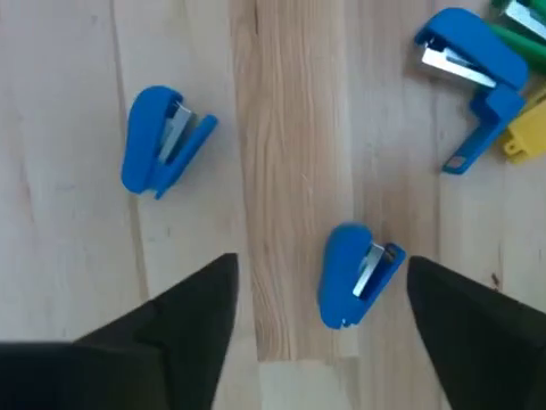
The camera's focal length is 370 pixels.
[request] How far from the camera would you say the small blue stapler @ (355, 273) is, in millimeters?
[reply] It's about 142 millimeters away.
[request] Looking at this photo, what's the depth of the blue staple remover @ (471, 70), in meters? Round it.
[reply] Roughly 0.13 meters from the viewpoint.
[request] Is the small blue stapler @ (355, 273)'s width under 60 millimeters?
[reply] Yep.
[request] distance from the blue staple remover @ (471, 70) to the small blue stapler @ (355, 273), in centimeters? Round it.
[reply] 8 centimeters
